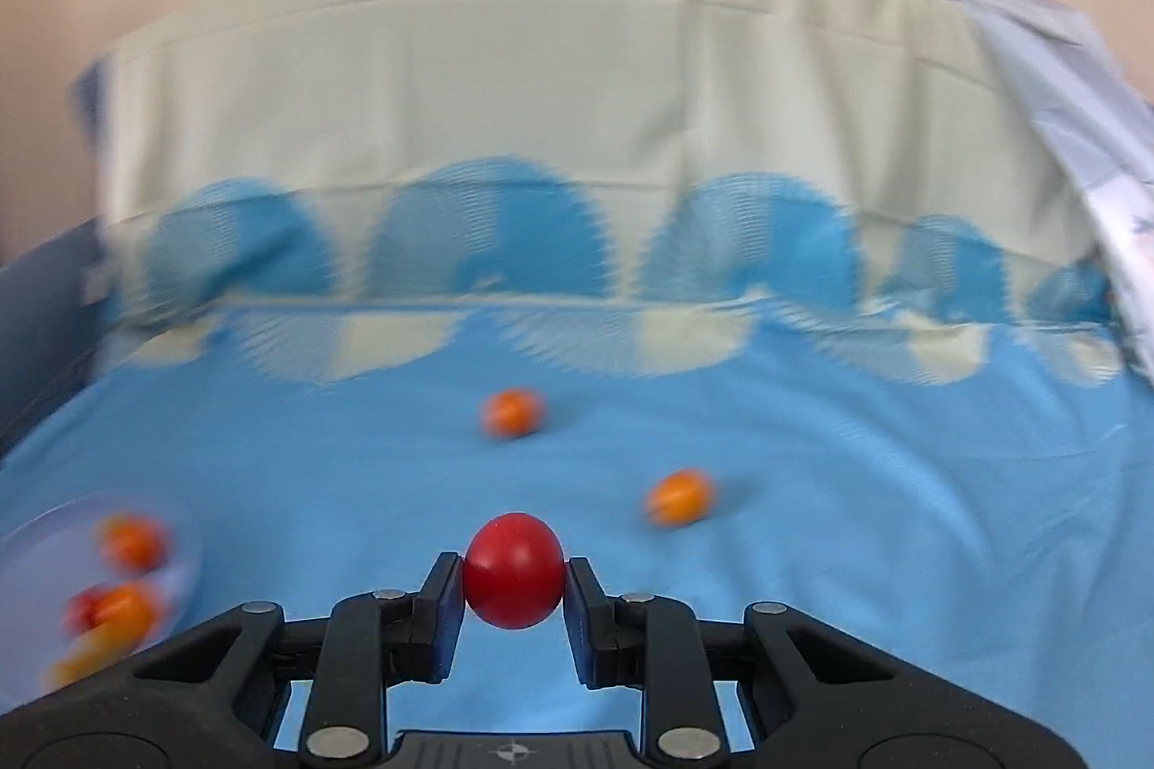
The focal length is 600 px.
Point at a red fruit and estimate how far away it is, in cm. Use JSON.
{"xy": [514, 563], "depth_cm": 12.6}
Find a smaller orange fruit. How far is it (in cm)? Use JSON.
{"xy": [682, 498], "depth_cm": 35.9}
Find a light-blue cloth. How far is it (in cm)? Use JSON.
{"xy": [970, 527], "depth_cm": 32.5}
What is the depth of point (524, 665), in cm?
28.5
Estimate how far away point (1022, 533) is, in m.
0.31
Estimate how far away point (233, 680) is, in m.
0.07
